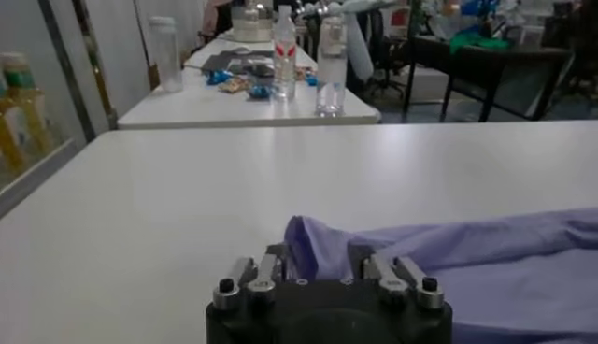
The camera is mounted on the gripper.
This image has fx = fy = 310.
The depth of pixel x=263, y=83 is 941 millimeters.
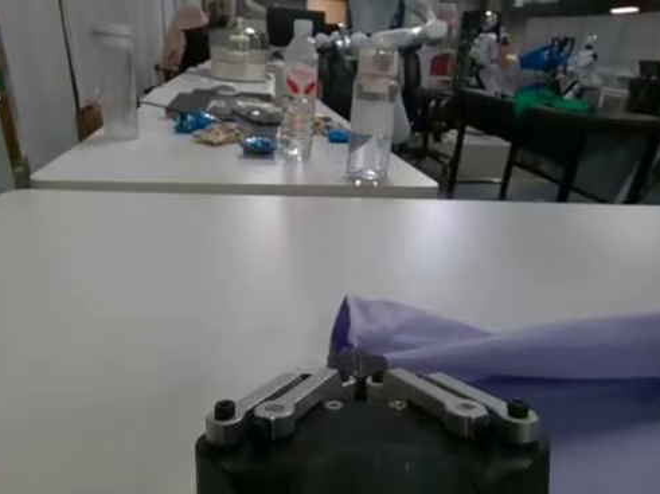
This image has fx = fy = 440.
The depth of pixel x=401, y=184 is 688 millimeters.
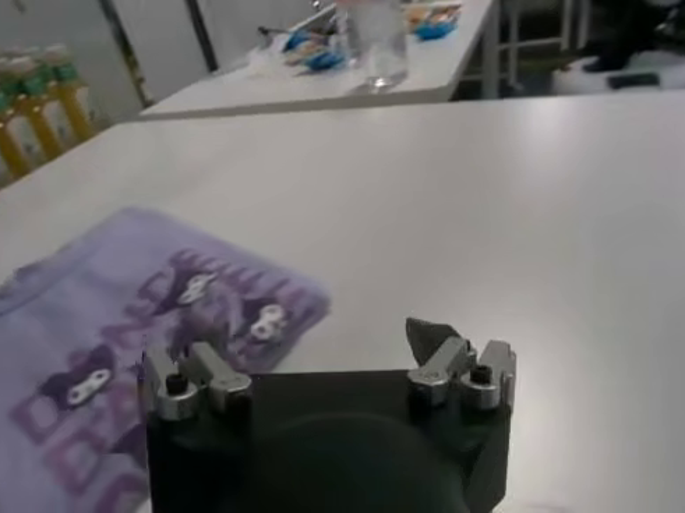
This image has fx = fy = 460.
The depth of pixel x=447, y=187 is 430 millimeters.
